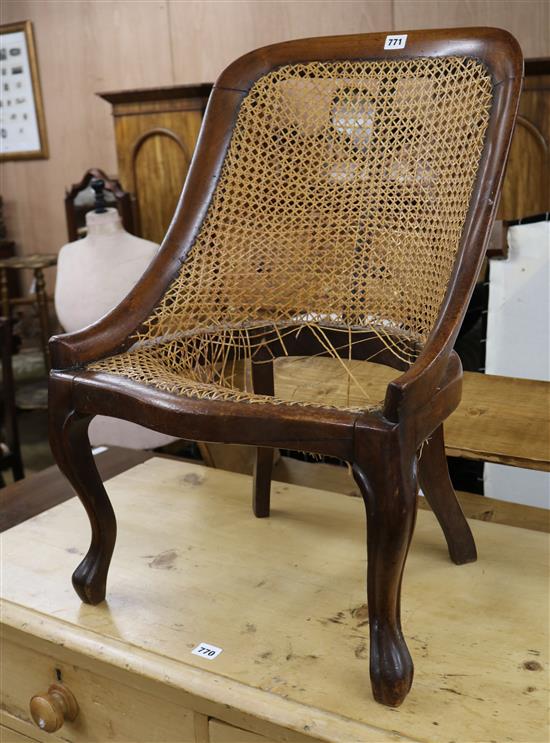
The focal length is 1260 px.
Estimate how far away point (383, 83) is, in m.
2.021
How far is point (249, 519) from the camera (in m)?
2.181
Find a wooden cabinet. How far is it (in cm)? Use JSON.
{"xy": [157, 147], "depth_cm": 396.1}
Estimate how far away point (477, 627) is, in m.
1.826
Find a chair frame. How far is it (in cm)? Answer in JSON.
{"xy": [300, 423], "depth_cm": 160.1}
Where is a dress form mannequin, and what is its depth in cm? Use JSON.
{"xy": [99, 294], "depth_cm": 306.3}
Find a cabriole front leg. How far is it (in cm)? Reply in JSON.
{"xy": [387, 557], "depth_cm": 159.9}
